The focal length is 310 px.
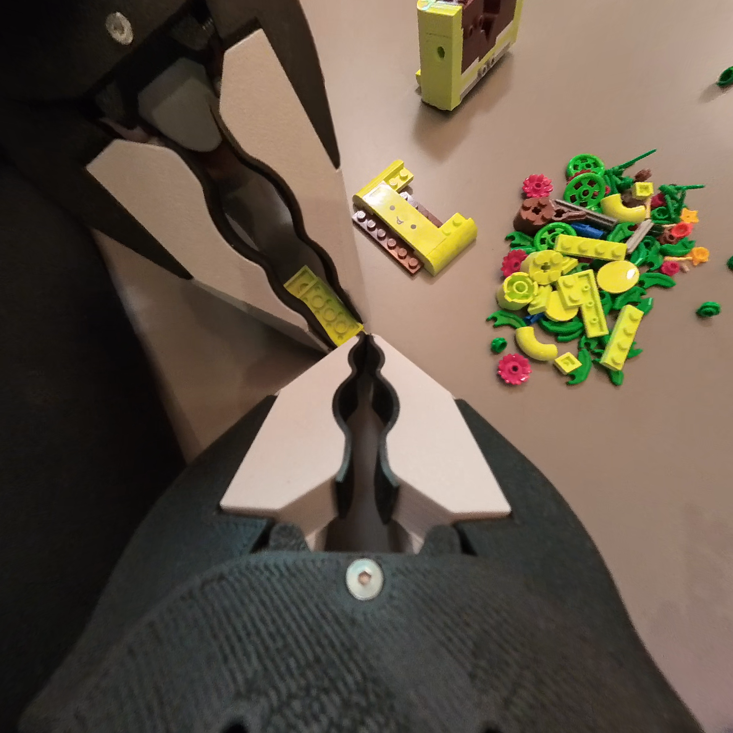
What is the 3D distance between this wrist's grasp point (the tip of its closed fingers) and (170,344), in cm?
10.6

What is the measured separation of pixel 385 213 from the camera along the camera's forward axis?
6.35 inches

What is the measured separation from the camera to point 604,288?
150mm

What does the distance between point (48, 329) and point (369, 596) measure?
169 mm

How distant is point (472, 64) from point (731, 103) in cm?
14.8

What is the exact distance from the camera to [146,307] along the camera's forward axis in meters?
0.170

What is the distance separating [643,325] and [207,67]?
21.0 cm

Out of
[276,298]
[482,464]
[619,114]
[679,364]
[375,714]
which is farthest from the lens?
[619,114]

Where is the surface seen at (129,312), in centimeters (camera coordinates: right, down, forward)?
(-13.1, -3.0, 17.1)

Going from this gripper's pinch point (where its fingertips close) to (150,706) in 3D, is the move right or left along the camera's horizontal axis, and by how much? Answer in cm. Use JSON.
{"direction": "left", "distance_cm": 2.7}

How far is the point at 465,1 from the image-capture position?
14.3 centimetres

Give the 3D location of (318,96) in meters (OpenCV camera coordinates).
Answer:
(-0.015, -0.087, 0.099)

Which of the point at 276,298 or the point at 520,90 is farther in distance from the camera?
the point at 520,90

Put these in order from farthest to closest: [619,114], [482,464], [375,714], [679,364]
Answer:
1. [619,114]
2. [679,364]
3. [482,464]
4. [375,714]

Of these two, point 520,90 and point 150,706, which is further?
point 520,90

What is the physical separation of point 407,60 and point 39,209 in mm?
226

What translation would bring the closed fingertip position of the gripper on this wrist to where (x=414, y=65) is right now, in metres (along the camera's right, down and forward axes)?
(0.030, -0.174, 0.039)

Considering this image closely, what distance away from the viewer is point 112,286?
0.558 feet

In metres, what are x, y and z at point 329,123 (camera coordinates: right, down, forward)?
(-0.012, -0.082, 0.103)

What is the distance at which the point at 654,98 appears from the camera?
0.578ft

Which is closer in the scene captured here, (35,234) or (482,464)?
(482,464)

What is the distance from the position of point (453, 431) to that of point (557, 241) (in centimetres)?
12.5

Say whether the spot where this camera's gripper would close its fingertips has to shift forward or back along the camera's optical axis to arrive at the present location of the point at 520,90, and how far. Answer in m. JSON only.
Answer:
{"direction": "forward", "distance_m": 0.031}

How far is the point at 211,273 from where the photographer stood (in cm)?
11.3

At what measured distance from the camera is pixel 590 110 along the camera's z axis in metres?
0.177

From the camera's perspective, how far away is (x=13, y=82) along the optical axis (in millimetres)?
80

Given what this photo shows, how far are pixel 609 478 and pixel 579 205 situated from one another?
137mm
